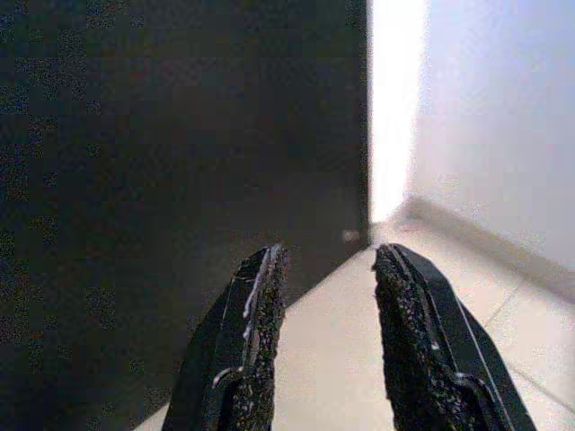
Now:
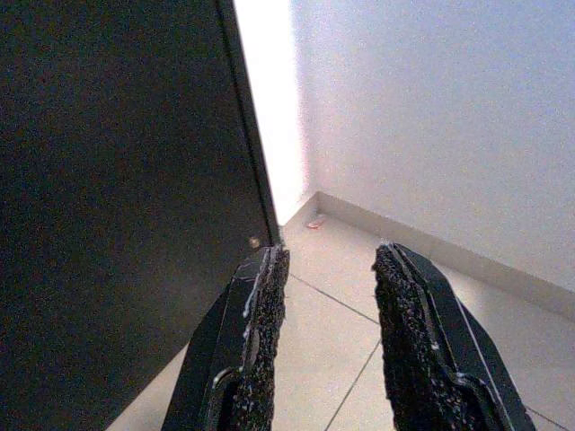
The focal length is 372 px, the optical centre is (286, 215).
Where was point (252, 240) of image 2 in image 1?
[345, 234]
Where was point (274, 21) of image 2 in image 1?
[404, 21]
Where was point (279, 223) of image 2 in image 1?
[374, 222]
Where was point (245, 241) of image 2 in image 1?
[338, 235]
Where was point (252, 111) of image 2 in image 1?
[370, 108]
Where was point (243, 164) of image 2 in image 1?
[352, 159]
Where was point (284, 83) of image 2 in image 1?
[402, 83]
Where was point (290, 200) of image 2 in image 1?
[391, 201]
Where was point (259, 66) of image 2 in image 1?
[382, 65]
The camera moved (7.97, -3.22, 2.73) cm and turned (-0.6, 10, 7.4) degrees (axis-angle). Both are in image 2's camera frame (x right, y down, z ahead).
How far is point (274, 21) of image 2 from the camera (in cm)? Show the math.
In image 1: (404, 21)
Lens distortion: small
With the camera's turn undone = (404, 21) rotated by (0.6, -10, -7.4) degrees = (311, 13)
Disparity in x = 311 - 274 = 37 px
Pixels from centre = 311 - 286 = 25 px
Depth = (focal length * move right - pixels from centre * move ahead) / disparity = (372 * 7.97 - 25 * 2.73) / 37 = (2964.84 - 68.25) / 37 = 2896.59 / 37 = 78.3 cm
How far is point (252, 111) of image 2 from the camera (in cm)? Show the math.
In image 1: (370, 108)
Lens distortion: small
With the camera's turn undone = (370, 108) rotated by (0.6, -10, -7.4) degrees = (290, 100)
Disparity in x = 290 - 252 = 38 px
Pixels from centre = 290 - 286 = 4 px
Depth = (focal length * move right - pixels from centre * move ahead) / disparity = (372 * 7.97 - 4 * 2.73) / 38 = (2964.84 - 10.92) / 38 = 2953.92 / 38 = 77.7 cm
